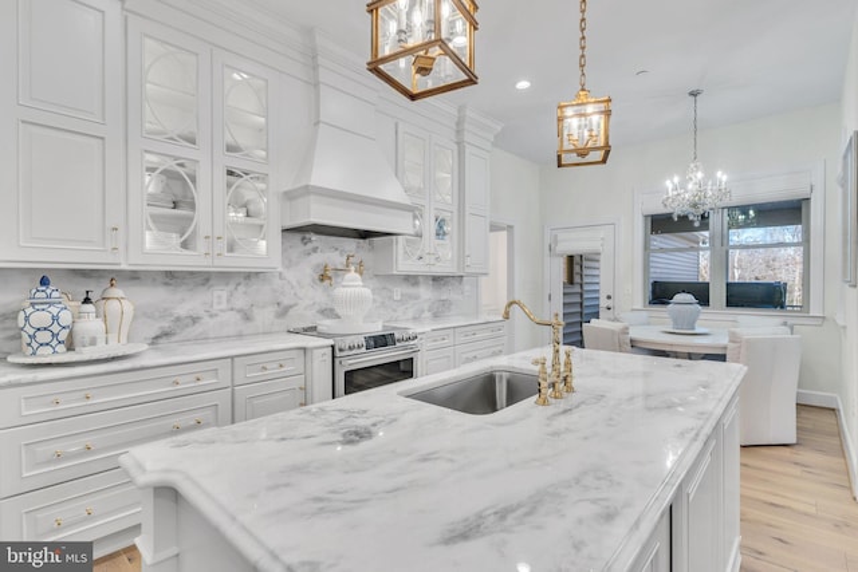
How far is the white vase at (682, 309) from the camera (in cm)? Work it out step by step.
Edge pixels: (684, 292), (684, 331)
Actual size ≈ 34.5 cm
Apparent size = 331 - 292 = 39 px
Focal length ≈ 440 px
Depth = focal length * actual size / apparent size = 440 * 34.5 / 39 = 389.2 cm
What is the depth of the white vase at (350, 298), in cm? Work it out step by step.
Edge pixels: (353, 266), (353, 322)
Actual size ≈ 38.8 cm
Apparent size = 322 - 266 = 56 px
Depth = focal length * actual size / apparent size = 440 * 38.8 / 56 = 304.9 cm
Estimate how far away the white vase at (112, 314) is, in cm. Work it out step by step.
Edge pixels: (108, 281), (127, 341)
Actual size ≈ 33.1 cm
Apparent size = sqrt((127 - 108)^2 + (341 - 281)^2) = 63 px
Depth = focal length * actual size / apparent size = 440 * 33.1 / 63 = 231.2 cm
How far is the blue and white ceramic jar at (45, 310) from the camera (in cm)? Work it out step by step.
Edge pixels: (45, 274), (45, 355)
Actual size ≈ 36.9 cm
Apparent size = 355 - 274 = 81 px
Depth = focal length * actual size / apparent size = 440 * 36.9 / 81 = 200.4 cm
